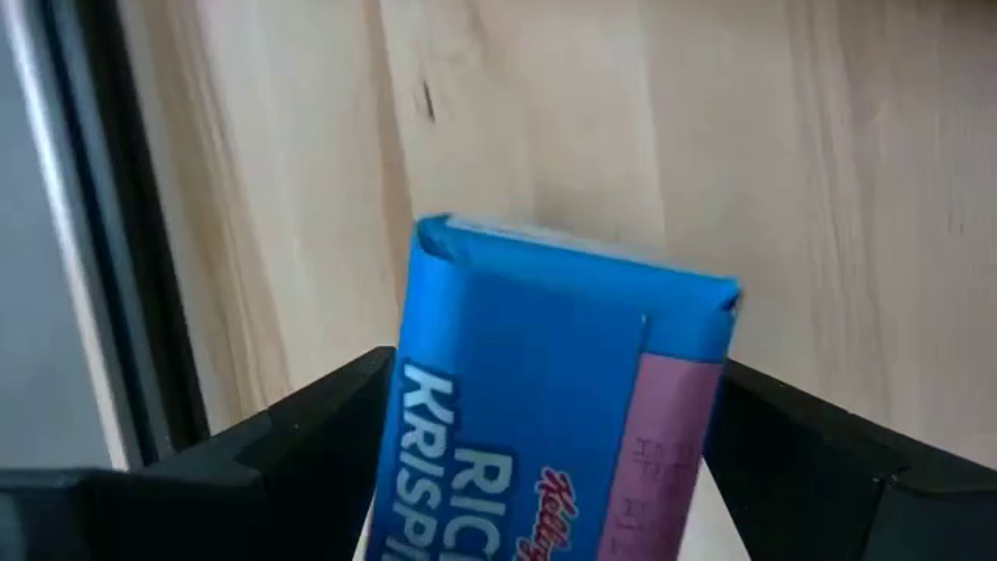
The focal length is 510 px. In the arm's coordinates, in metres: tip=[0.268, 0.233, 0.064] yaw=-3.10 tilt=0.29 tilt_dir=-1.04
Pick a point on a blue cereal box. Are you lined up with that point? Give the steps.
Blue cereal box: pixel (566, 337)
Spot straight below the gripper: (548, 372)
Offset right in the picture ≈ 0.005 m
Offset up in the picture ≈ 0.018 m
Picture right, in the arm's axes = (cos(yaw), sin(yaw)) = (cos(-3.10), sin(-3.10)) = (-0.999, -0.042)
Picture up, in the arm's axes = (-sin(yaw), cos(yaw)) = (0.042, -0.999)
Move = offset right * picture right + offset up * picture up = 0.005 * (-0.999, -0.042) + 0.018 * (0.042, -0.999) = (-0.004, -0.018) m
New position = tip + move = (0.268, 0.233) + (-0.004, -0.018) = (0.264, 0.215) m
Length of the move = sqrt((-0.004)^2 + (-0.018)^2) = 0.018 m
Lined up (within 0.02 m)? 0.018 < 0.02, so yes
